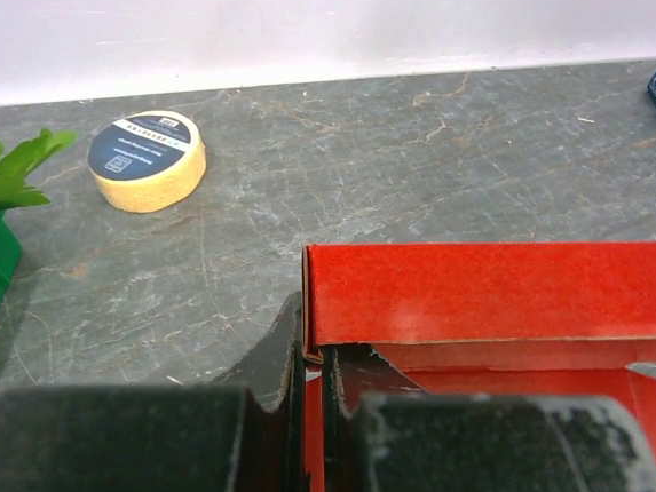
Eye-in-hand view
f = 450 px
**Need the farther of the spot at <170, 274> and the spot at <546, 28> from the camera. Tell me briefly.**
Farther: the spot at <546, 28>

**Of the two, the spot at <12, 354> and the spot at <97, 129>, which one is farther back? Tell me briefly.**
That would be the spot at <97, 129>.

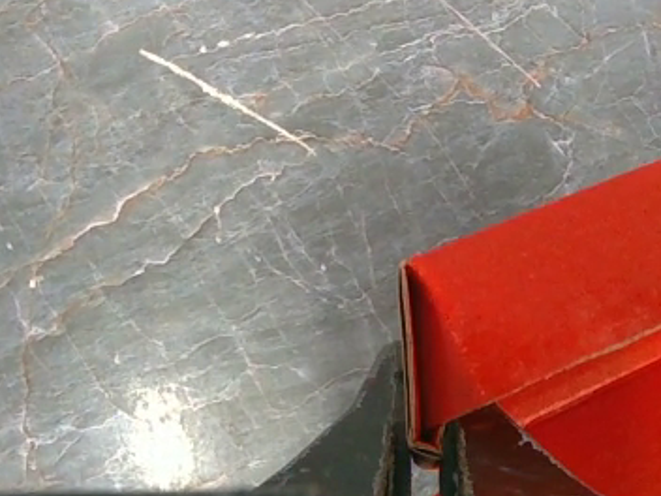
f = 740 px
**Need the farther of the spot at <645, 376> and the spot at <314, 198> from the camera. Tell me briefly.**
Farther: the spot at <314, 198>

